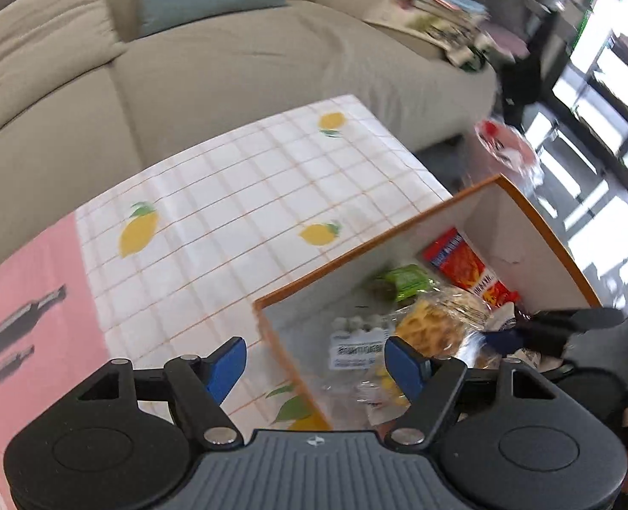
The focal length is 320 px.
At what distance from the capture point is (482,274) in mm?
349

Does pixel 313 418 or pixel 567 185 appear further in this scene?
pixel 567 185

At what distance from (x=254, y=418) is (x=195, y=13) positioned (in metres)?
0.974

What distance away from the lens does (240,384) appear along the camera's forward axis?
286 millimetres

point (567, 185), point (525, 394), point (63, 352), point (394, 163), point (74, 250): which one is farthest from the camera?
point (567, 185)

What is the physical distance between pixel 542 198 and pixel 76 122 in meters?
2.237

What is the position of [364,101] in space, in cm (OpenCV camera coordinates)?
(10.5, -32.3, 61.2)

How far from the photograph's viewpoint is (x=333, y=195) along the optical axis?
40.7 centimetres

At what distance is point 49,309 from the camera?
0.972ft

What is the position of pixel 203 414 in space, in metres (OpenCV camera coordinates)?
(-0.026, 0.038, 0.066)

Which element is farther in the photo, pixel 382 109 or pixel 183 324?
pixel 382 109

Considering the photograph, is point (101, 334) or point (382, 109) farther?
point (382, 109)

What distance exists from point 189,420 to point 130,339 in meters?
0.291

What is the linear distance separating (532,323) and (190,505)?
0.230 m

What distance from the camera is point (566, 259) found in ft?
0.866

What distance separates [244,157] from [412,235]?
0.878ft

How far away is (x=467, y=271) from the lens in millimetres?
351

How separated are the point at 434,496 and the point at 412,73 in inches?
31.60

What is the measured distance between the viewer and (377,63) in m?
0.617

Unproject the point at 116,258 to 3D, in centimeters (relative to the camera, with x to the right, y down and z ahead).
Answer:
(-24.3, 0.2, 34.0)

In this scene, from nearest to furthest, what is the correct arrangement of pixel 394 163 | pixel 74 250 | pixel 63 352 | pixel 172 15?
pixel 63 352, pixel 74 250, pixel 394 163, pixel 172 15

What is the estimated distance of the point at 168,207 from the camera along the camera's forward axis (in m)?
0.381

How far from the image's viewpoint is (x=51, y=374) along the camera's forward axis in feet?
0.848
